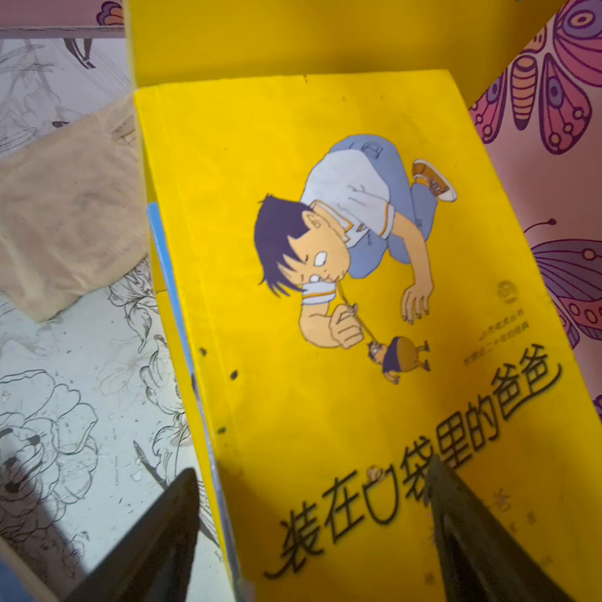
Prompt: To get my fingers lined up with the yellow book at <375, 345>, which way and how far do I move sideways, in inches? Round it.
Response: right: 1

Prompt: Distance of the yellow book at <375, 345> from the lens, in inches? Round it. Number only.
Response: 5

